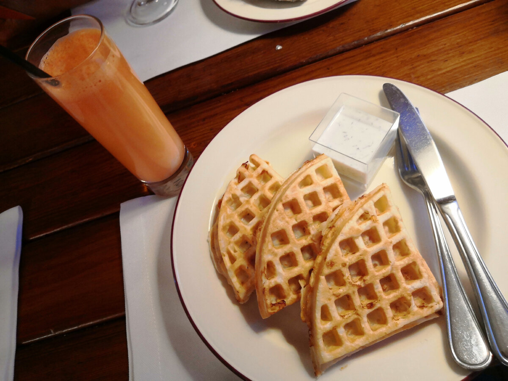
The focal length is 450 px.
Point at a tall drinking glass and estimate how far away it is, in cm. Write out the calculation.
Location: (110, 101)
Opposite edges: (49, 28), (180, 187)
Size in pixels = sqrt((180 - 49)^2 + (187 - 28)^2) = 206 px
True size: about 16.1 cm
Depth = focal length * true size / size in pixels = 450 * 16.1 / 206 = 35.2 cm
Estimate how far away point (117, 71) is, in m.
0.347
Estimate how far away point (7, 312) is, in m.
0.410
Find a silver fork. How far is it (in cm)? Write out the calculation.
Location: (452, 286)
Opposite edges: (399, 132), (476, 370)
Size in pixels = sqrt((476 - 399)^2 + (370 - 132)^2) = 250 px
True size: about 17.0 cm
Depth = focal length * true size / size in pixels = 450 * 17.0 / 250 = 30.6 cm
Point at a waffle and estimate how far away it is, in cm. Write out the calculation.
Location: (365, 281)
Opposite edges: (318, 374), (389, 191)
Size in pixels = sqrt((389 - 318)^2 + (374 - 191)^2) = 196 px
True size: about 14.0 cm
Depth = focal length * true size / size in pixels = 450 * 14.0 / 196 = 32.1 cm
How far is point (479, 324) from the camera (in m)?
0.303
